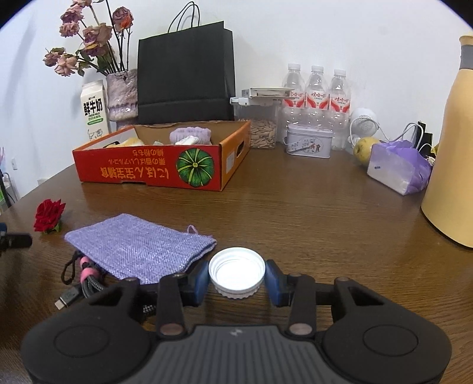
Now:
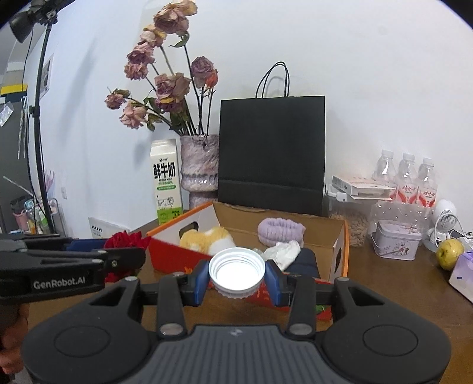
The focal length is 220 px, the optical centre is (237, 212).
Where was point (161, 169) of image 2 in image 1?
[90, 106]
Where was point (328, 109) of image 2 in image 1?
[236, 36]
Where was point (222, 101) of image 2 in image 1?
[140, 40]
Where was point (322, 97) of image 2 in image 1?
[221, 23]
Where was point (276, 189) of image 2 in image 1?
[185, 104]
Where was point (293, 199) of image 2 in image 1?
[201, 110]
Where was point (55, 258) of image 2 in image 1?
on the gripper
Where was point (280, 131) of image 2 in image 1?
[187, 55]
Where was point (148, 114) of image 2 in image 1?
[79, 62]
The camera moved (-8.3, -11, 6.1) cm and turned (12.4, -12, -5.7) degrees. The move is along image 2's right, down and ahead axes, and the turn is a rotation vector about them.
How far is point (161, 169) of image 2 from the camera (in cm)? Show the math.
In image 1: (90, 106)
Lens distortion: too large to triangulate
Depth by eye ~ 54.3 cm
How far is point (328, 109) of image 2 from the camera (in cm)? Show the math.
In image 1: (236, 36)
Lens distortion: too large to triangulate
Depth by eye ~ 47.9 cm
